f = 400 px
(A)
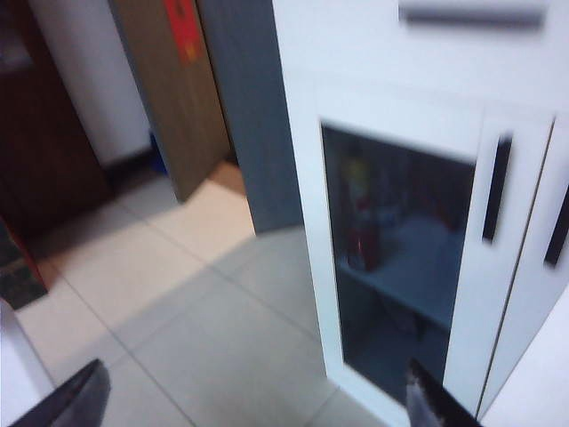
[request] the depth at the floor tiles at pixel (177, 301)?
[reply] 59 in.
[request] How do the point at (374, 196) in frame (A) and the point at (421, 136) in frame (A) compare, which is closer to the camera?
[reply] The point at (421, 136) in frame (A).
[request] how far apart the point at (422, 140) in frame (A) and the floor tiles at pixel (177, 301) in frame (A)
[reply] 48 in.
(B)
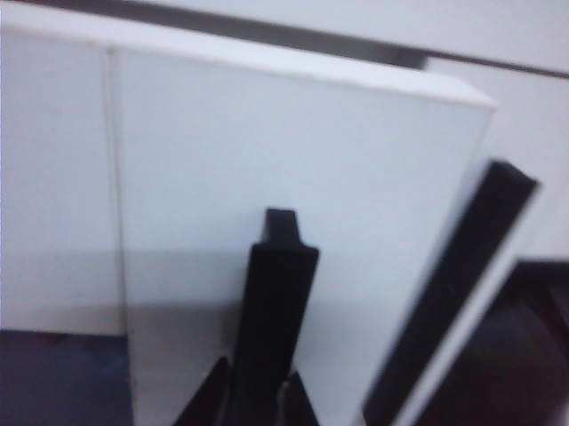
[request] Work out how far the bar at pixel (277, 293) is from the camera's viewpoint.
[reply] 3 in.
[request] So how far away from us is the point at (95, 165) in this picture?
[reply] 3 in.
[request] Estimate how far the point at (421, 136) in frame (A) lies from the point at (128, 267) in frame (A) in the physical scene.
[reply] 59 in.
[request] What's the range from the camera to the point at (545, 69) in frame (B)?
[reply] 4 in.
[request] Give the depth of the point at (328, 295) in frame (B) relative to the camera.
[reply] 4 in.
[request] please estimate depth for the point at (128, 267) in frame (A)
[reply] 67 in.
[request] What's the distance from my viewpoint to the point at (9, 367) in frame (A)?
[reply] 19 in.
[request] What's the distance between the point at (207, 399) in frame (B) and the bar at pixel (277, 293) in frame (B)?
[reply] 1 in.
